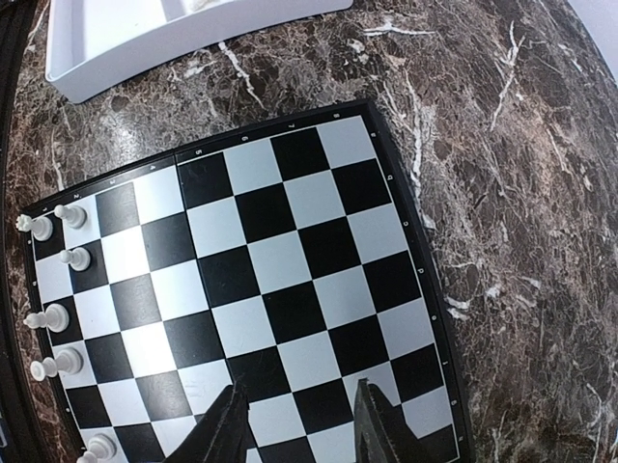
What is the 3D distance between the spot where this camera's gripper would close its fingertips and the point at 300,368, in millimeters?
98

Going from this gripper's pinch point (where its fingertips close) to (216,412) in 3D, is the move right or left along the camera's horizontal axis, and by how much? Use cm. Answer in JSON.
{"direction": "left", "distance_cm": 2.1}

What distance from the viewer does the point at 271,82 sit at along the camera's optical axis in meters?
0.234

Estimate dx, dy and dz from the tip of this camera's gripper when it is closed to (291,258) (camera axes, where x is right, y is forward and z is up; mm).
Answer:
(-6, 104, 36)

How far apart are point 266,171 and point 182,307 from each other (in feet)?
0.326

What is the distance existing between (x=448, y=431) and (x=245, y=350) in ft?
0.491

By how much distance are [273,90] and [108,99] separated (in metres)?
0.139

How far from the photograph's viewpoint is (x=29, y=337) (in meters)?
0.195

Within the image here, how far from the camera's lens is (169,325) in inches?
7.38

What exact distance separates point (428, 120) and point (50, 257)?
300 mm

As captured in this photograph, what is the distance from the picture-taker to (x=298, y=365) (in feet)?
0.615

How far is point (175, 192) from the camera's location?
201 mm

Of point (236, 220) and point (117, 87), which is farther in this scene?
point (117, 87)

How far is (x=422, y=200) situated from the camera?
0.736 feet

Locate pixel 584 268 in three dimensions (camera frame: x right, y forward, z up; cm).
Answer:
(25.9, 22.3, -3.3)

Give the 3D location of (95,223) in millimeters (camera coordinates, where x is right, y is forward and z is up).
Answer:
(-139, 195, 6)

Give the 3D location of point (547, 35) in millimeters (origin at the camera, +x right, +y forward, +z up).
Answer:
(292, 265, 232)

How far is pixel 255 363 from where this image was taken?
0.186m

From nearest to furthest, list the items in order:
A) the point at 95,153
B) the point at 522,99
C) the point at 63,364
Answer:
the point at 63,364, the point at 95,153, the point at 522,99

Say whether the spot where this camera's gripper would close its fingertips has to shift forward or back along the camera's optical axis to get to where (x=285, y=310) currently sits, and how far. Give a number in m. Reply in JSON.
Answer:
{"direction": "forward", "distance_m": 0.099}

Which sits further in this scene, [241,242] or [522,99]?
[522,99]

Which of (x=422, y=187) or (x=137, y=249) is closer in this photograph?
(x=137, y=249)

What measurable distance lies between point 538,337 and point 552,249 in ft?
0.244

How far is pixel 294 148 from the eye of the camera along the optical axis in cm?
20.9

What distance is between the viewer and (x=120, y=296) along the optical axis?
188 mm

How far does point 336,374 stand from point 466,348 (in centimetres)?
10.1

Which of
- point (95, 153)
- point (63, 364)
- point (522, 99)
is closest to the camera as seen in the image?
point (63, 364)
